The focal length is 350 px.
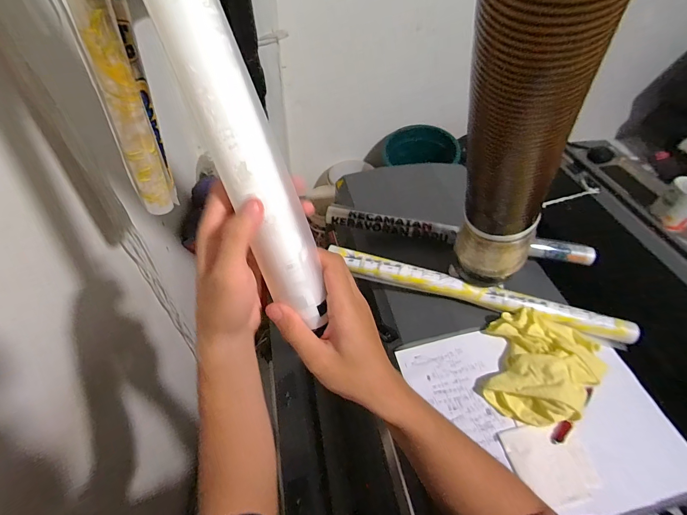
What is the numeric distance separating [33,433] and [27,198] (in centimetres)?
40.2

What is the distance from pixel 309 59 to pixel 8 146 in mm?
1052

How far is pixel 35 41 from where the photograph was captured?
0.531m

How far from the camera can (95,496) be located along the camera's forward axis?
0.738m

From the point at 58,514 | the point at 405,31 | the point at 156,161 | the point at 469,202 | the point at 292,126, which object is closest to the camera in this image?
the point at 156,161

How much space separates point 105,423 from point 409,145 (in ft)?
4.443

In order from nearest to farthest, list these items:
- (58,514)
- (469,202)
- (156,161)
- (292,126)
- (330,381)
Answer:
1. (330,381)
2. (156,161)
3. (469,202)
4. (58,514)
5. (292,126)

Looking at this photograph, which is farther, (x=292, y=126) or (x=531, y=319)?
(x=292, y=126)

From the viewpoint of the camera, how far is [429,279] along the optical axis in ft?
2.212

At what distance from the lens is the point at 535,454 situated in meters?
0.517

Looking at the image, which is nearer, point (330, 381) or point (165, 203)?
point (330, 381)

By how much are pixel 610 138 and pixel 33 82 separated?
2238 millimetres

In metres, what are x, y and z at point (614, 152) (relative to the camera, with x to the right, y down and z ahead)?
(0.795, -0.307, 1.012)

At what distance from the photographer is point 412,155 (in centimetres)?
146.8

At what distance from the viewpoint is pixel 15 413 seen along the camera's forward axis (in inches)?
22.25

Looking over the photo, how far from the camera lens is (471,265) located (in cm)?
63.7

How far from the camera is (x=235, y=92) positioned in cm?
24.5

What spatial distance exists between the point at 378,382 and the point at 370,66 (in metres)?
1.343

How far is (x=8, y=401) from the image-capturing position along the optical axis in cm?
55.2

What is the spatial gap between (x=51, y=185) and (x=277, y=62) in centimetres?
73.1

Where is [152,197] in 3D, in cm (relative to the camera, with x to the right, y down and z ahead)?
(-28.8, -9.1, 52.1)

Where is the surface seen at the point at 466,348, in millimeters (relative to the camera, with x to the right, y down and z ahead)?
(226, 168, 635)

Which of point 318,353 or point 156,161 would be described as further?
point 156,161
